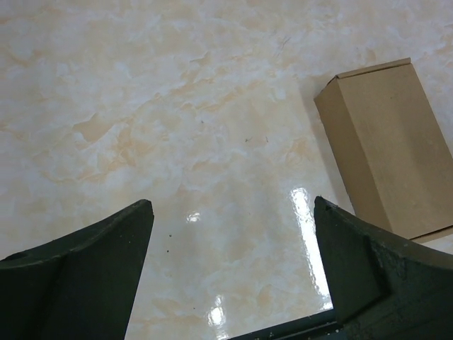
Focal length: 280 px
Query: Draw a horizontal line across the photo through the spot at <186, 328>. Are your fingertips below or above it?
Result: The fingertips appear above the spot at <186, 328> in the photo.
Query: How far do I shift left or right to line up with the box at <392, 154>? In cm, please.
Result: The left-right offset of the box at <392, 154> with respect to the end effector is 15.9 cm to the right.
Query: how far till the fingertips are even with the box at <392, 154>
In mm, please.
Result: Looking down the gripper's axis, the fingertips are behind the box at <392, 154> by 108 mm.
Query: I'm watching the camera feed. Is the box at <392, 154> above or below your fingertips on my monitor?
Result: In the photo, the box at <392, 154> is above the fingertips.
